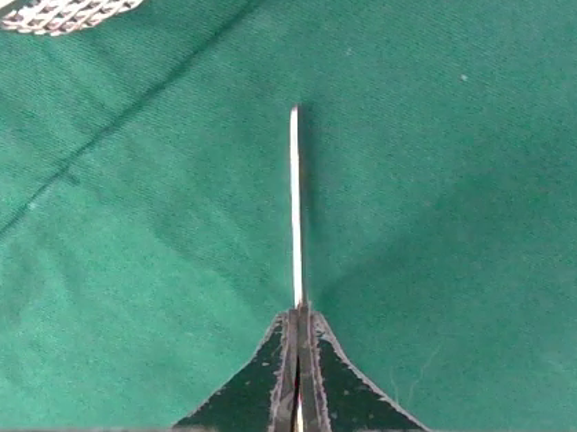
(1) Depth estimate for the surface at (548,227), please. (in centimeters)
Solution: approximately 16.3 centimetres
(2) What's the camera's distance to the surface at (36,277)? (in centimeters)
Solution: approximately 16.4 centimetres
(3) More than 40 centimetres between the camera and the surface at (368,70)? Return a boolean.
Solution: false
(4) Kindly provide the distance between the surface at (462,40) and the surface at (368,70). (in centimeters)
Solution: approximately 2.5 centimetres
